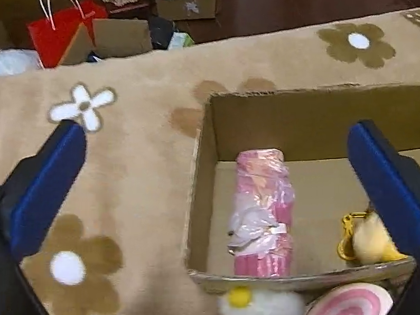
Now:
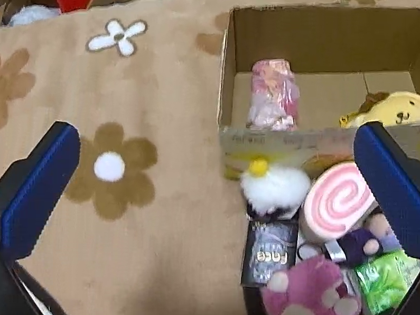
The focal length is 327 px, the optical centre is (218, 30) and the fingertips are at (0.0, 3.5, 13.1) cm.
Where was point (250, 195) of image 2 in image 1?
out of view
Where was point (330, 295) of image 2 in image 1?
out of view
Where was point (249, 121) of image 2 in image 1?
[231, 230]
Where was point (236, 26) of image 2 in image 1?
[215, 114]
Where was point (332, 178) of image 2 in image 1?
[331, 305]
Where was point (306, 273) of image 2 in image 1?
out of view
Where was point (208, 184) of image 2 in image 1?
[180, 298]
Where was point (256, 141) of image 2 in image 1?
[235, 283]
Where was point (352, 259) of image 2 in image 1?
out of view
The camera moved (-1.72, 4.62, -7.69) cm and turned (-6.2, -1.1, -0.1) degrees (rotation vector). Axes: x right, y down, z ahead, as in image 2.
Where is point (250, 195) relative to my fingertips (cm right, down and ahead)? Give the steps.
Same point in image 1: out of view, so can't triangulate
Depth by eye ≈ 25.7 cm
Right of the camera ≈ 2.8 cm
Down from the camera ≈ 14.4 cm
Offset = (right, down, depth) - fingertips = (2.8, 14.4, 25.7) - (0.0, 3.5, 13.1) = (2.8, 10.9, 12.6) cm
Between the fingers? no
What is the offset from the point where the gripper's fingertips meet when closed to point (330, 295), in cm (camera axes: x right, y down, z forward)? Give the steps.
Same point in image 1: out of view, so can't triangulate
Depth by eye ≈ 17.4 cm
Right of the camera ≈ 8.5 cm
Down from the camera ≈ 20.0 cm
Offset = (right, down, depth) - fingertips = (8.5, 20.0, 17.4) - (0.0, 3.5, 13.1) = (8.5, 16.5, 4.3) cm
Between the fingers? no
